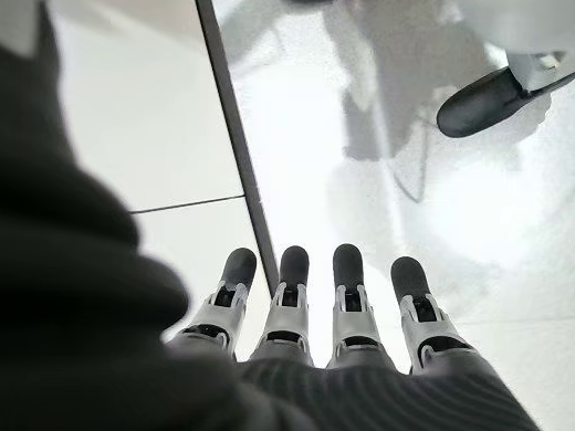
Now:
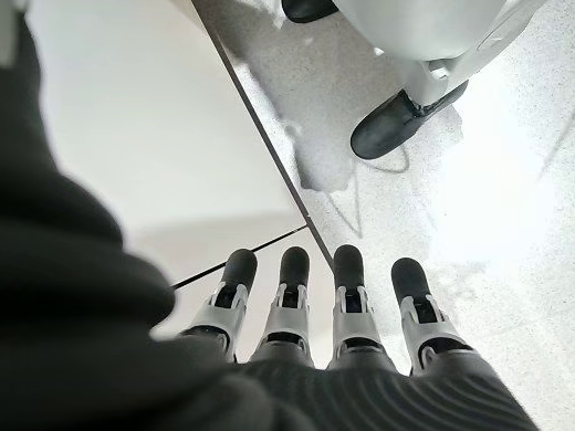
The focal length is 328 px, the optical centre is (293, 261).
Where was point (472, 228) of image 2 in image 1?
[387, 238]
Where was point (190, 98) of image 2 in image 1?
[147, 69]
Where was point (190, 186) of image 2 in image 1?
[117, 151]
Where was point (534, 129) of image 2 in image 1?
[456, 167]
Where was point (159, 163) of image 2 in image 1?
[89, 128]
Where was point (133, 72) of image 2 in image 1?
[88, 43]
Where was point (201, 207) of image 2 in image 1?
[123, 171]
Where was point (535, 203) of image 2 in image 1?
[441, 232]
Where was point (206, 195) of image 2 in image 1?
[132, 161]
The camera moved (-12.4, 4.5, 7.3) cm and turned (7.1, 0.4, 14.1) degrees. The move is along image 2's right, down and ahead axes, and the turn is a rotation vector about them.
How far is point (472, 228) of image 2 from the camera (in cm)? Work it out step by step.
In image 1: (387, 238)
Lens distortion: small
With the camera's turn undone = (387, 238) rotated by (-7.1, -0.4, -14.1) degrees = (381, 257)
Parallax in x = 381 − 472 = -91 px
Pixels from centre = 381 − 293 = 88 px
Depth = (focal length × move right − pixels from centre × move ahead) ÷ parallax = (328 × (-12.4) − 88 × 7.3) ÷ (-91) = (-4067.2 − 642.4) ÷ (-91) = -4709.6 ÷ (-91) = 51.8 cm
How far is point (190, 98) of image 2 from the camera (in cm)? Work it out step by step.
In image 1: (147, 69)
Lens distortion: small
With the camera's turn undone = (147, 69) rotated by (-7.1, -0.4, -14.1) degrees = (117, 158)
Parallax in x = 117 − 190 = -73 px
Pixels from centre = 117 − 293 = -176 px
Depth = (focal length × move right − pixels from centre × move ahead) ÷ parallax = (328 × (-12.4) − (-176) × 7.3) ÷ (-73) = (-4067.2 − (-1284.8)) ÷ (-73) = -2782.4 ÷ (-73) = 38.1 cm
